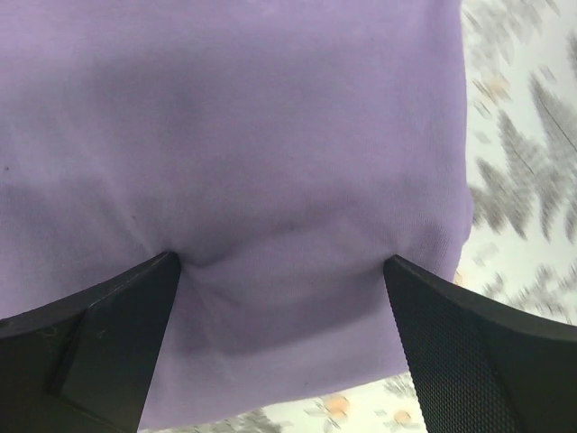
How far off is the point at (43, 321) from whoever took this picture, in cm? 8 cm.
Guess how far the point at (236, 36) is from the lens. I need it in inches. 5 in.
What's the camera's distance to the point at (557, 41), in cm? 14 cm.
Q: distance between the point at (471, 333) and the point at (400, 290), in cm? 5 cm.
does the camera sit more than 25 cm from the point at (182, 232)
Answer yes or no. No.
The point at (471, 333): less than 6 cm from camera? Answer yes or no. No.
